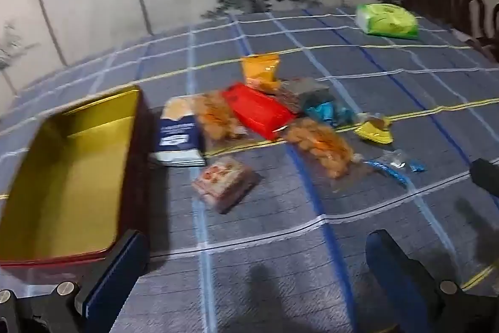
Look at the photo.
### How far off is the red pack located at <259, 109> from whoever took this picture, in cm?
31.6 centimeters

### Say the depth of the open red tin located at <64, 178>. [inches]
11.1 inches

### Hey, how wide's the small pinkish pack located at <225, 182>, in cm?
4.9 centimeters

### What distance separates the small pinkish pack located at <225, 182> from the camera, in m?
0.226 meters

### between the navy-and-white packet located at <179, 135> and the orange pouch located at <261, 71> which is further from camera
the orange pouch

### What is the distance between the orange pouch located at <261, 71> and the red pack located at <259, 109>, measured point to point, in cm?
6.6 centimeters

